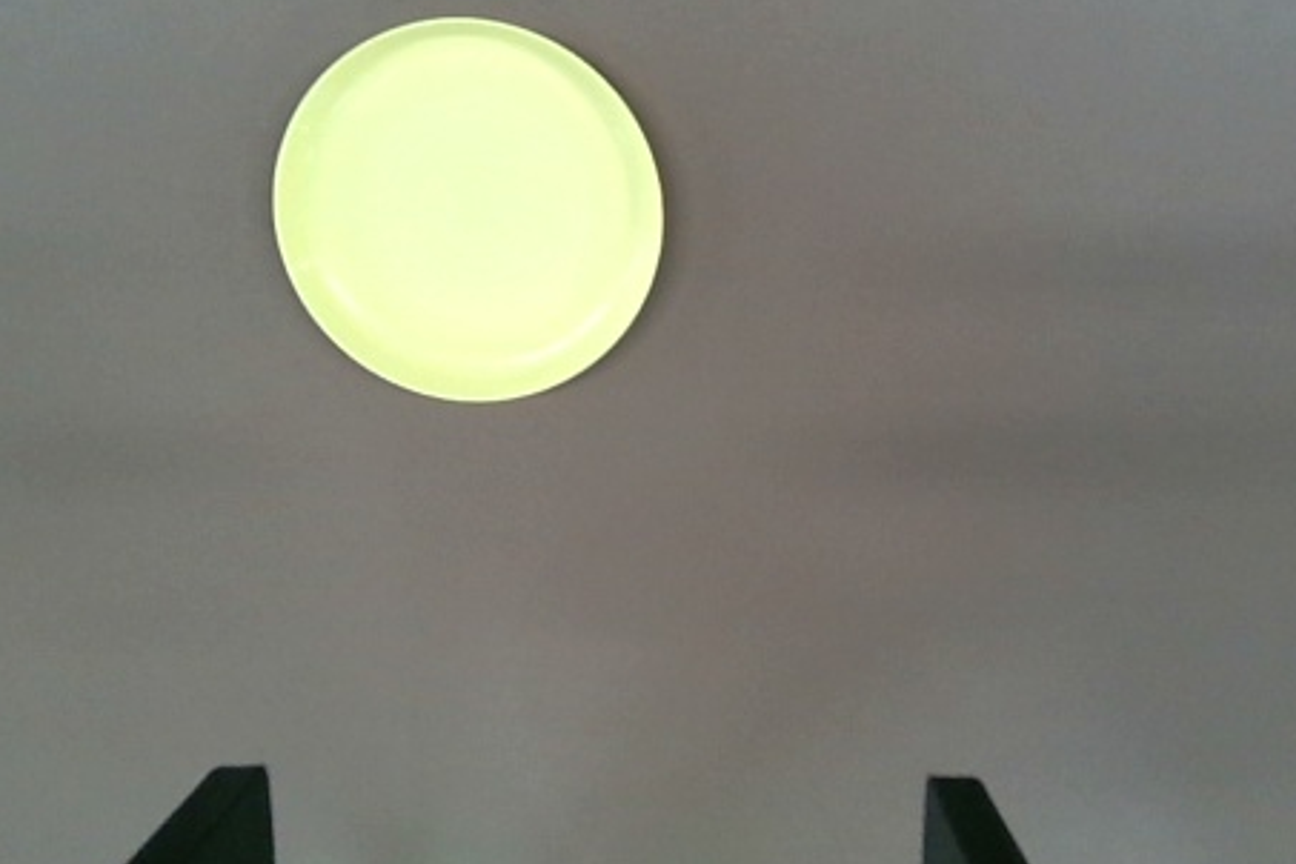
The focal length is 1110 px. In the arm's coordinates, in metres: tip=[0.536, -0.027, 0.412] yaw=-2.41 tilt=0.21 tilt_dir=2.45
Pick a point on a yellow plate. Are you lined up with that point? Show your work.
Yellow plate: pixel (467, 195)
Spot straight below the gripper: (624, 260)
Error right in the picture: about -0.075 m
Error up in the picture: about 0.034 m
Picture right, in the arm's axes = (cos(yaw), sin(yaw)) = (cos(-2.41), sin(-2.41)) = (-0.744, -0.668)
Picture up, in the arm's axes = (-sin(yaw), cos(yaw)) = (0.668, -0.744)
Move = error right * picture right + error up * picture up = -0.075 * (-0.744, -0.668) + 0.034 * (0.668, -0.744) = (0.079, 0.025) m
Goal = tip + move = (0.536, -0.027) + (0.079, 0.025) = (0.615, -0.002) m
Length of the move = sqrt(0.079^2 + 0.025^2) = 0.083 m
Lined up (within 0.02 m)? 0.083 >= 0.02, so no
